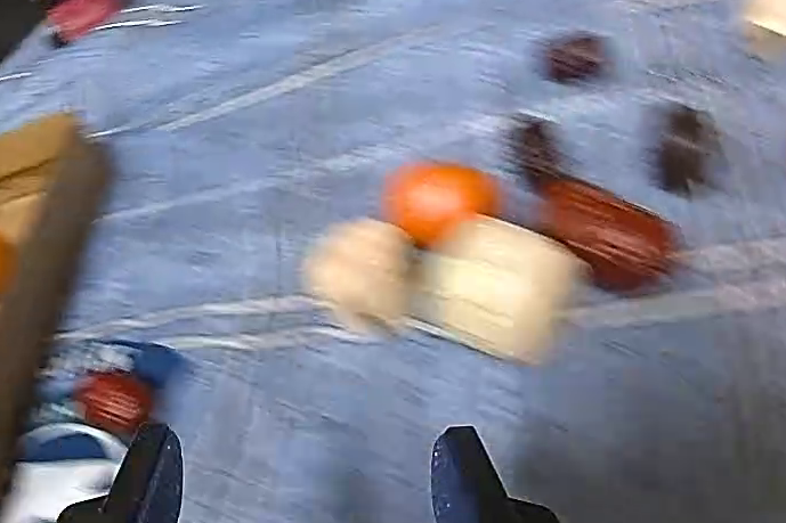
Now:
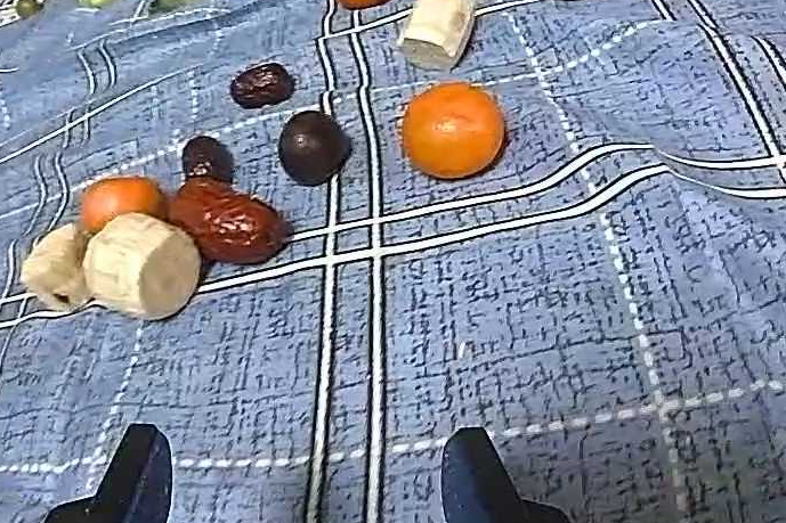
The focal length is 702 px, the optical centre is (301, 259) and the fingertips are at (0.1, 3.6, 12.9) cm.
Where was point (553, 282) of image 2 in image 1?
out of view
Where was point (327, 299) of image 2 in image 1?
[757, 355]
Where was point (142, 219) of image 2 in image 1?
[505, 228]
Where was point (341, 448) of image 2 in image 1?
out of view
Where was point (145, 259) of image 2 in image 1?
[532, 286]
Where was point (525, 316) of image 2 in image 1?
out of view
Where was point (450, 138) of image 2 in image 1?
out of view
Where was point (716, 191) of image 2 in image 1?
out of view
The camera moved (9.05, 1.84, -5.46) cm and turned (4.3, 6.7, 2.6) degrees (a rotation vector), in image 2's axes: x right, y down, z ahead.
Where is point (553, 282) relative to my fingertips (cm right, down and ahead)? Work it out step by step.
In image 1: out of view, so can't triangulate
Depth ≈ 18.6 cm
Right of the camera ≈ 7.0 cm
Down from the camera ≈ 0.6 cm
Offset = (right, down, depth) - fingertips = (7.0, 0.6, 18.6) - (0.1, 3.6, 12.9) = (6.9, -3.0, 5.7) cm
Between the fingers? no
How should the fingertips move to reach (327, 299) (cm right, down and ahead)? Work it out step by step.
In image 1: (757, 355)
Lens distortion: too large to triangulate
Depth ≈ 21.7 cm
Right of the camera = (x - centre x) * depth / focal length = (327 - 301) * 21.7 / 702 = 0.8 cm
Down from the camera = (y - centre y) * depth / focal length = (299 - 259) * 21.7 / 702 = 1.2 cm
Offset = (right, down, depth) - fingertips = (0.8, 1.2, 21.7) - (0.1, 3.6, 12.9) = (0.7, -2.4, 8.8) cm
Between the fingers? no
